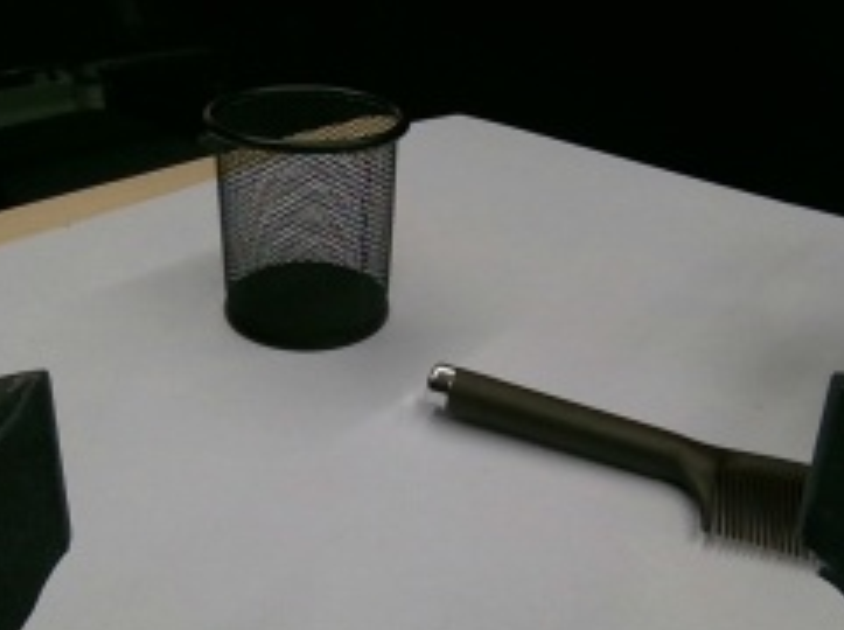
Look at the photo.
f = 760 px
**Question:** Looking at a see-through print of this image from behind, is the comb seen at (600,435) to the left or right of the cup seen at (309,215)?
**Answer:** left

**Question:** After a 180-degree roll of the camera about its lens axis, is the comb seen at (600,435) pictured to the left or right of the cup seen at (309,215)?
**Answer:** left

**Question:** Which of the cup seen at (309,215) or the comb seen at (600,435) has the larger y coordinate if y increases downward in the image?
**Answer:** the comb

